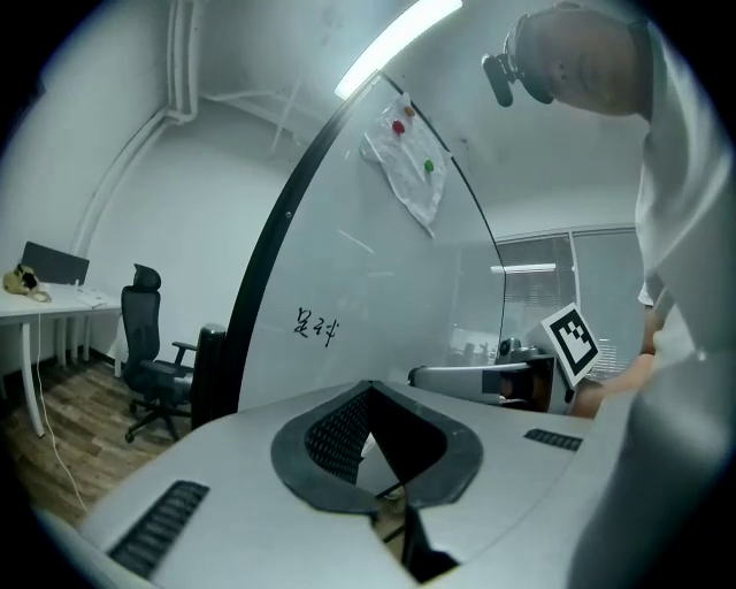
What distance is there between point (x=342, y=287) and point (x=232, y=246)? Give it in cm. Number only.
199.6

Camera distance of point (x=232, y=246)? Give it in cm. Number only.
151.9

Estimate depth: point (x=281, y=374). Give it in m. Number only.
0.145

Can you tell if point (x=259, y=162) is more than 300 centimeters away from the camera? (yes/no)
No.

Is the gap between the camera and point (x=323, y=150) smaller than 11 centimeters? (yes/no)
No.

